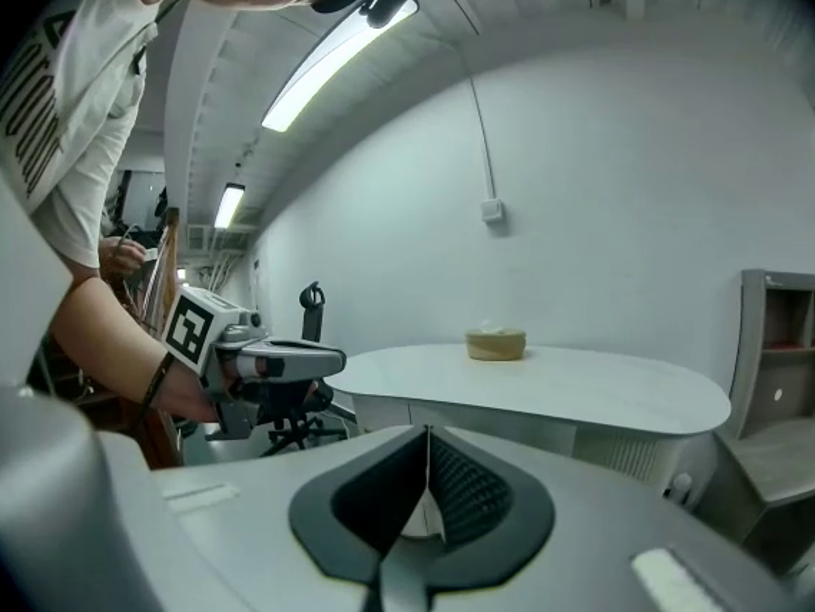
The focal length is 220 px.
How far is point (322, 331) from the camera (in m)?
1.76
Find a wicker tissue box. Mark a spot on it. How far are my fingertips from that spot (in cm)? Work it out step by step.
Where the fingertips would meet: at (418, 423), depth ≈ 10.7 cm
Wicker tissue box: at (494, 343), depth ≈ 70.9 cm
Ahead = object depth - fingertip depth = 70.9 - 10.7 = 60.2 cm
Right of the fingertips ≈ 22.0 cm
Down from the fingertips ≈ 1.9 cm
Distance = √(ahead² + right² + down²) = √(60.2² + 22.0² + 1.9²) = 64.1 cm
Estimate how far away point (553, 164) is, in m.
0.70
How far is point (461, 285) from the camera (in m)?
1.00
